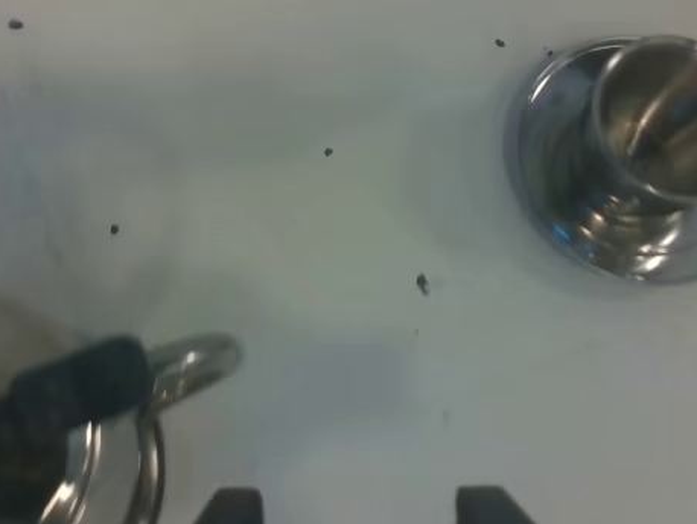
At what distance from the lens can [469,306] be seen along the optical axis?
0.316 m

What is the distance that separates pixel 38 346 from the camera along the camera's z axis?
8.15 inches

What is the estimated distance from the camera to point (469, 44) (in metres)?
0.342

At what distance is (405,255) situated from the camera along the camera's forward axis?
31.8 centimetres

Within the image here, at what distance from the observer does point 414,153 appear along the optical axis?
32.8cm

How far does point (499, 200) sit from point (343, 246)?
59mm

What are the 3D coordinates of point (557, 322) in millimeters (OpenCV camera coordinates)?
(72, 21, 318)

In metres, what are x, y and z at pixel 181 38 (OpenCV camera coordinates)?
(-0.059, -0.078, 0.328)

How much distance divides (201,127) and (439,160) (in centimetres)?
8.4

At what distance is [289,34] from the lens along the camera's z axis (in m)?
0.334

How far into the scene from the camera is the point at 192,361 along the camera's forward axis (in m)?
0.227

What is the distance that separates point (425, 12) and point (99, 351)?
197mm

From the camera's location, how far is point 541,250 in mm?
324

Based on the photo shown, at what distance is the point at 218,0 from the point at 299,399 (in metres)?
0.145

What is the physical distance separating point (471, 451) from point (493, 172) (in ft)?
0.323

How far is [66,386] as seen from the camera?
7.86 inches

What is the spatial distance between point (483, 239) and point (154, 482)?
0.137 m

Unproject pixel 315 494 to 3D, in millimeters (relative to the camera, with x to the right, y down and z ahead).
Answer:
(-10, 74, 293)
